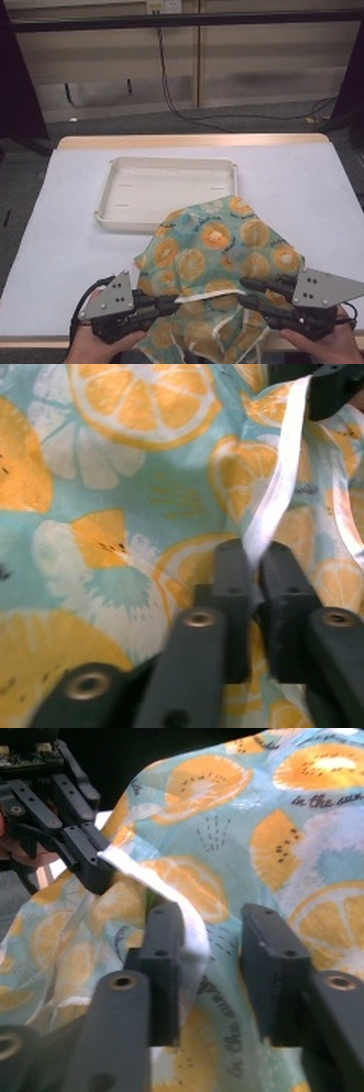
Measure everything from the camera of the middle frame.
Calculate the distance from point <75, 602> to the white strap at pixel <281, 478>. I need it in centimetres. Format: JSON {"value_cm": 8.2}
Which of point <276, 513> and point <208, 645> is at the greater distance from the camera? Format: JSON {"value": "point <276, 513>"}
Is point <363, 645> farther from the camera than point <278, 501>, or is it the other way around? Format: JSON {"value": "point <278, 501>"}
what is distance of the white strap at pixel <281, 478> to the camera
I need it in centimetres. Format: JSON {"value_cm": 11.8}
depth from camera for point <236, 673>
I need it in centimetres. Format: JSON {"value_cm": 7.7}
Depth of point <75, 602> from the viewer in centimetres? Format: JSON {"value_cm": 10.7}
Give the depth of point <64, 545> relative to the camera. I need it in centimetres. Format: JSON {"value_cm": 11.4}
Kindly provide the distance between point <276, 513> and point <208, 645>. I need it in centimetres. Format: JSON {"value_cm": 6.6}
